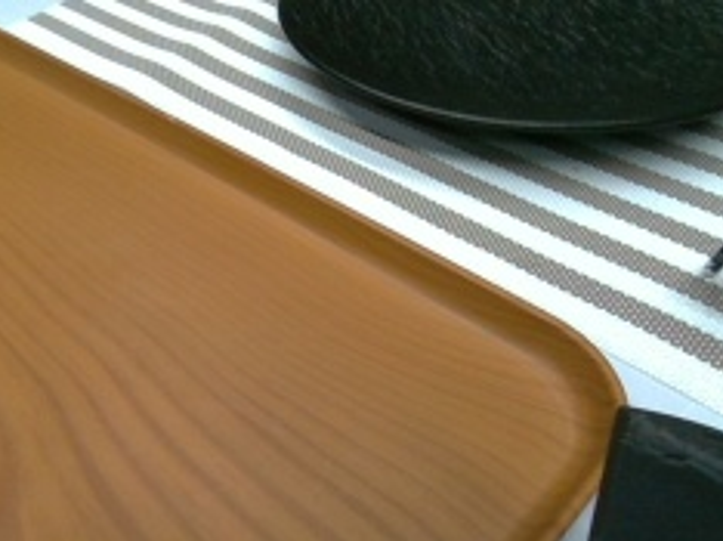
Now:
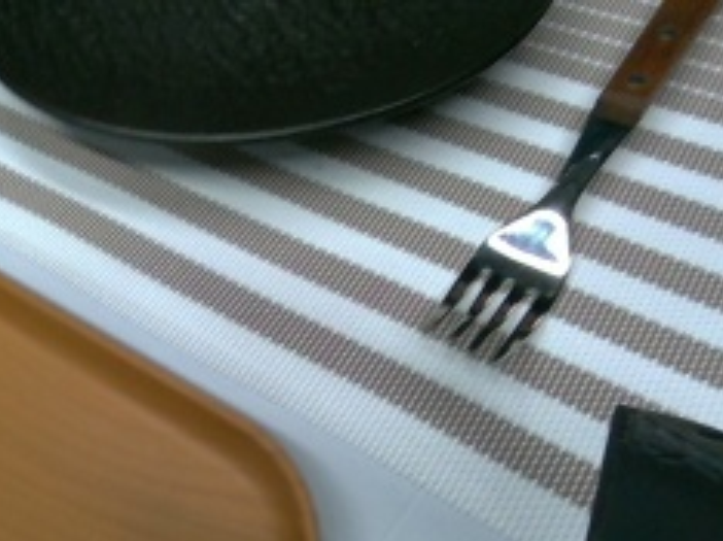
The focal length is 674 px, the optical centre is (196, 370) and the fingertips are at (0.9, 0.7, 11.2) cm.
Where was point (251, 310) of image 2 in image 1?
[526, 259]
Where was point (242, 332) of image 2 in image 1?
[520, 273]
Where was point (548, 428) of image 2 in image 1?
out of view
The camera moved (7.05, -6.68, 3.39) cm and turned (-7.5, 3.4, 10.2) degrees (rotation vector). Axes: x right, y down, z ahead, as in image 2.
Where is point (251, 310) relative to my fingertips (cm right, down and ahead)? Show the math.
Match in image 1: (526, 259)
Lens distortion: small
Corrected for the turn = (526, 259) rotated by (7.5, -3.4, -10.2) degrees = (456, 116)
Shift in x = 456 - 251 = 205 px
Pixels from centre = 456 - 196 = 260 px
Depth = (focal length · move right - pixels from centre · move ahead) / shift = (674 · 7.05 - 260 · 3.39) / 205 = (4751.7 - 881.4) / 205 = 3870.3 / 205 = 18.9 cm
Right of the camera = (x - centre x) · depth / focal length = (251 - 196) · 18.9 / 674 = 1.5 cm
Down from the camera = (y - centre y) · depth / focal length = (310 - 370) · 18.9 / 674 = -1.7 cm
Offset = (right, down, depth) - fingertips = (1.5, -1.7, 18.9) - (0.9, 0.7, 11.2) = (0.6, -2.4, 7.7) cm
Would closing now pinch that exact spot? no
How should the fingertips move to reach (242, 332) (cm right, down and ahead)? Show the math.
Match in image 1: (520, 273)
Lens distortion: small
Corrected for the turn = (520, 273) rotated by (7.5, -3.4, -10.2) degrees = (452, 131)
Shift in x = 452 - 242 = 210 px
Pixels from centre = 452 - 196 = 256 px
Depth = (focal length · move right - pixels from centre · move ahead) / shift = (674 · 7.05 - 256 · 3.39) / 210 = (4751.7 - 867.84) / 210 = 3883.86 / 210 = 18.5 cm
Right of the camera = (x - centre x) · depth / focal length = (242 - 196) · 18.5 / 674 = 1.3 cm
Down from the camera = (y - centre y) · depth / focal length = (332 - 370) · 18.5 / 674 = -1.0 cm
Offset = (right, down, depth) - fingertips = (1.3, -1.0, 18.5) - (0.9, 0.7, 11.2) = (0.4, -1.7, 7.3) cm
Would closing now pinch that exact spot? no
